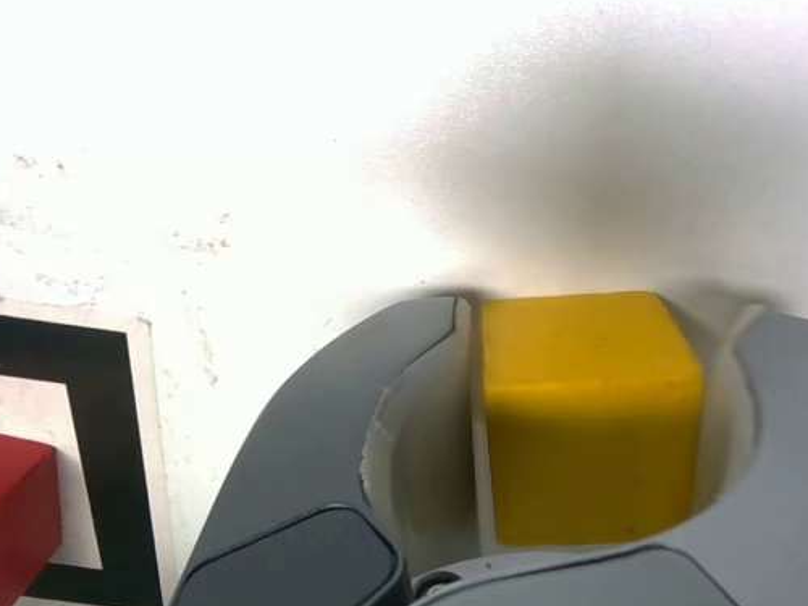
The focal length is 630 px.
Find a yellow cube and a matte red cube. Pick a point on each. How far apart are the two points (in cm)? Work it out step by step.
Yellow cube: at (592, 378), depth: about 11.1 cm
Matte red cube: at (4, 485), depth: about 16.1 cm
Gap across the image: about 14.4 cm
Depth gap = 16.1 - 11.1 = 5.0 cm
Distance = sqrt(gap across the image^2 + depth gap^2) = sqrt(14.4^2 + 5.0^2) = 15.2 cm
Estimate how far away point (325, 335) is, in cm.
15.6
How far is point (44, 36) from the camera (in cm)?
12.5
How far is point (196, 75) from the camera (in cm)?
12.8
